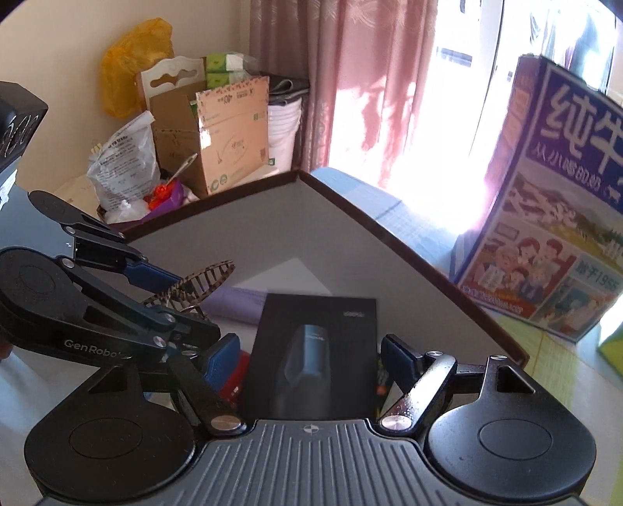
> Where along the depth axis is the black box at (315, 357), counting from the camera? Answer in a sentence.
In camera coordinates, the black box at (315, 357) has a depth of 4.5 in.
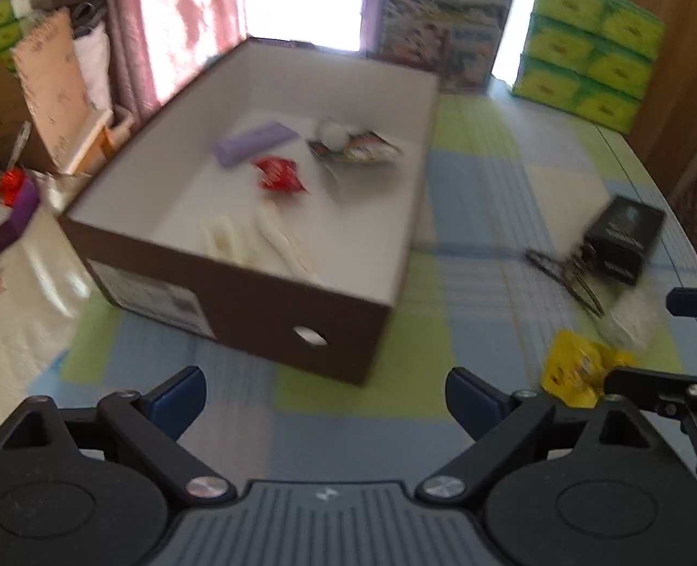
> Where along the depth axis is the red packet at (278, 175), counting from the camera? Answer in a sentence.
In camera coordinates, the red packet at (278, 175) has a depth of 15.6 in.
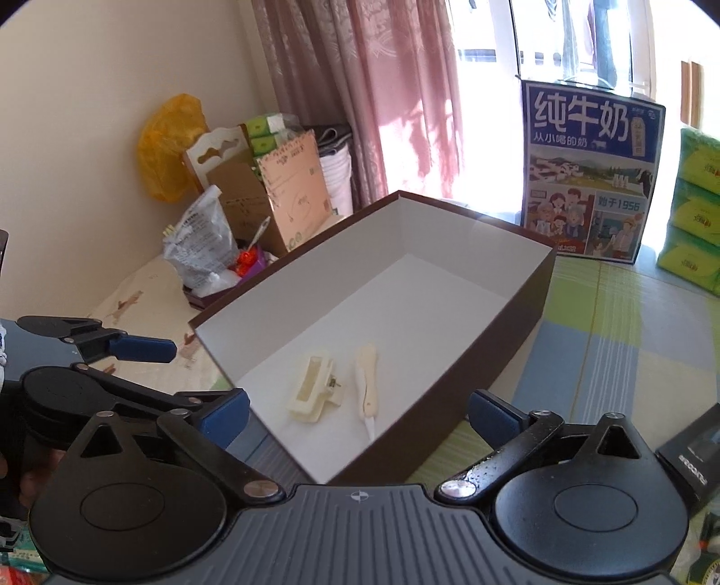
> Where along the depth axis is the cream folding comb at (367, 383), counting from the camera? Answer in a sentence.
In camera coordinates, the cream folding comb at (367, 383) has a depth of 14.1 in.
